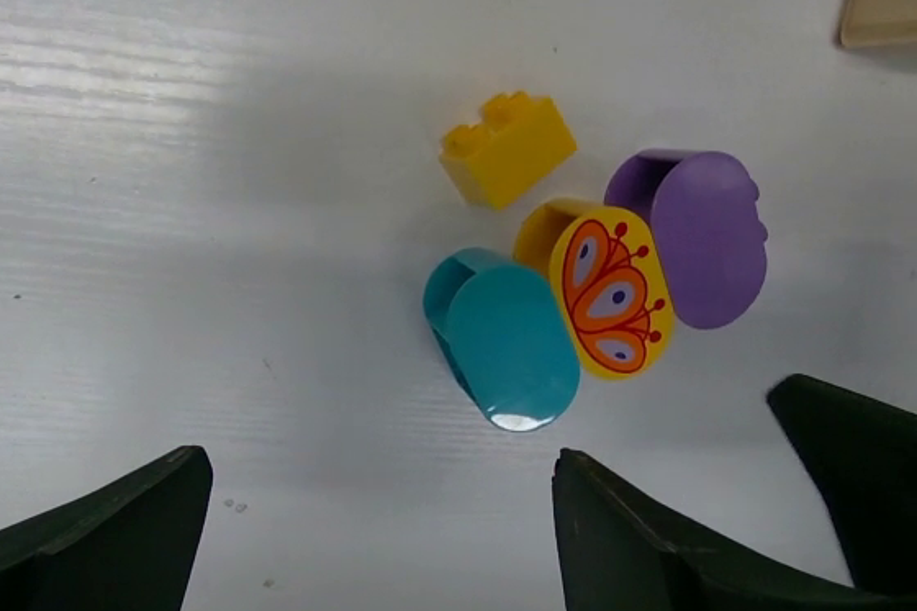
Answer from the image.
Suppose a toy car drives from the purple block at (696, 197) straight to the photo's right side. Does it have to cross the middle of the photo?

No.

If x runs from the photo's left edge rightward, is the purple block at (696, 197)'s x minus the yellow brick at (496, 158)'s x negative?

No.

